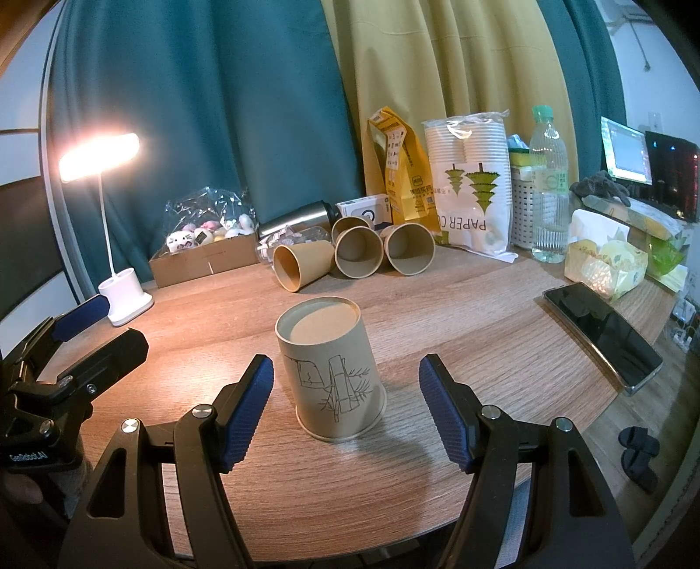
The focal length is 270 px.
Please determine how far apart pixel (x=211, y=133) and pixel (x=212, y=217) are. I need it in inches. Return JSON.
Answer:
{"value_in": 8.2}
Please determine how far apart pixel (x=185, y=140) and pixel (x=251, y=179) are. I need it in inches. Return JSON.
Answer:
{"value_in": 7.8}
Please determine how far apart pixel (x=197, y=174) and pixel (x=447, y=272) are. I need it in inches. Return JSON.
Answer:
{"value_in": 22.0}
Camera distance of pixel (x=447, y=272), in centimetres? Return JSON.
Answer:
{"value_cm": 36.3}
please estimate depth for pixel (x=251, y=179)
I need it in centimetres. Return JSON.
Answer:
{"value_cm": 53.5}
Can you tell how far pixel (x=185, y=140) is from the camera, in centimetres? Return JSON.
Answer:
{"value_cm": 46.4}
